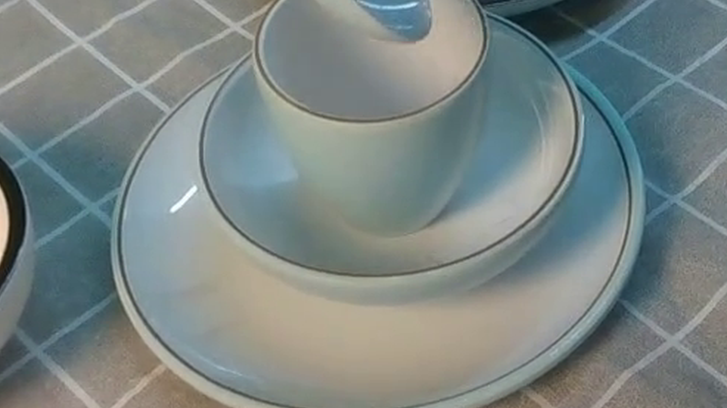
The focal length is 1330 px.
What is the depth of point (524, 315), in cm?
43.5
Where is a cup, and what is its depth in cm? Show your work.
Location: (376, 100)
Opposite edges: (272, 121), (484, 93)
Span in the image = sqrt((484 - 272)^2 + (121 - 93)^2) = 214 px
Actual span ≈ 6.4 cm
Depth = focal length * actual span / span in the image = 1330 * 6.4 / 214 = 39.8 cm
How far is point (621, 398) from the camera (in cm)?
42.1
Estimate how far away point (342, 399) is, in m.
0.413
